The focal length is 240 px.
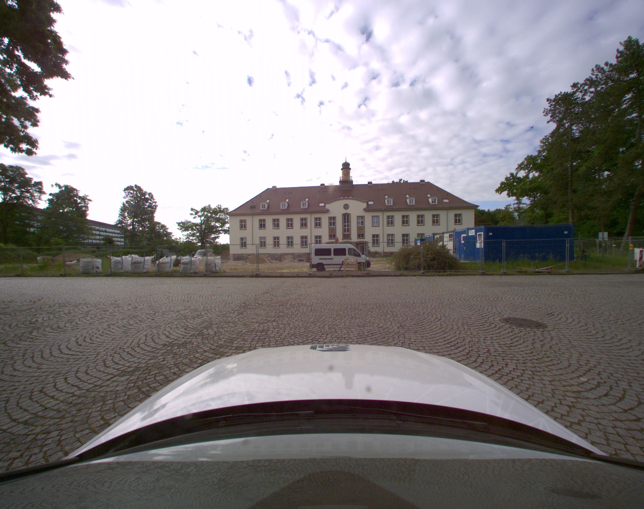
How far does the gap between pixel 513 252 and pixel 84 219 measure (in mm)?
102924

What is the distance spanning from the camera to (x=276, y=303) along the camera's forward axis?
7.07 meters

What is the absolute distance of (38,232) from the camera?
64.5 meters

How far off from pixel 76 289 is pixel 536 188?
71278 mm

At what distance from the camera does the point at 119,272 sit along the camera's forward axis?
17519 millimetres

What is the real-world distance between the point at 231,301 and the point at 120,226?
8816cm

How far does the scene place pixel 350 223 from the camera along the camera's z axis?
49193 mm

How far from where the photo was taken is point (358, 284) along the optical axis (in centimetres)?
1071

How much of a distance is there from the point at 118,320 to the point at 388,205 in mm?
48144

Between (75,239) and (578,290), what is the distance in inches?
3945

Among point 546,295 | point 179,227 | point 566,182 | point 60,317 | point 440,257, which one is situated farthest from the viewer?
point 179,227

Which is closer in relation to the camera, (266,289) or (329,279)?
(266,289)

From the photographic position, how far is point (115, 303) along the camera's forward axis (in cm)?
781

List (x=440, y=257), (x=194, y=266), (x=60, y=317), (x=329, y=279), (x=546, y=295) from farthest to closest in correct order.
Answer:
1. (x=194, y=266)
2. (x=440, y=257)
3. (x=329, y=279)
4. (x=546, y=295)
5. (x=60, y=317)

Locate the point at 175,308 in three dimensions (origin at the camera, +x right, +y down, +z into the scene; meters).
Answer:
(-4.24, 1.54, 6.76)

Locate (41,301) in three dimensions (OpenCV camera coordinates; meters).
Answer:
(-9.79, 1.64, 8.26)

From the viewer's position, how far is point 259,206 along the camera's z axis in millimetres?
52776

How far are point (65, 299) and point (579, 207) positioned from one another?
52080 millimetres

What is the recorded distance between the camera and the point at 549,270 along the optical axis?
15.0 meters

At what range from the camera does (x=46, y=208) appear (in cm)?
6651

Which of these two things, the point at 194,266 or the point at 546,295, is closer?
the point at 546,295

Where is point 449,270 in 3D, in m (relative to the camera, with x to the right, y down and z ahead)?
(7.61, 1.04, 14.97)

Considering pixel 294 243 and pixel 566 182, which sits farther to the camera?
pixel 294 243
